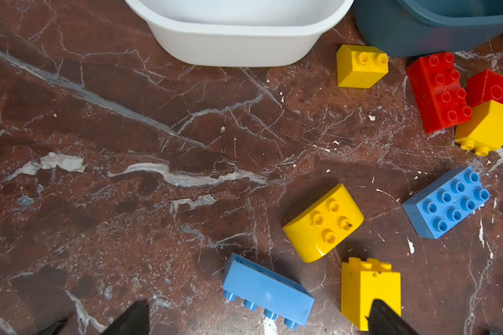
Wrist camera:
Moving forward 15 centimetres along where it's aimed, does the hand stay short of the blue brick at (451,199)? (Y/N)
N.

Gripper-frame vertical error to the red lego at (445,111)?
1.3 inches up.

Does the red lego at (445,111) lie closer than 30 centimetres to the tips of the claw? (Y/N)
Y.

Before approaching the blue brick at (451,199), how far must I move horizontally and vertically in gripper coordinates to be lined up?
6.4 inches to the right and 1.0 inches down.

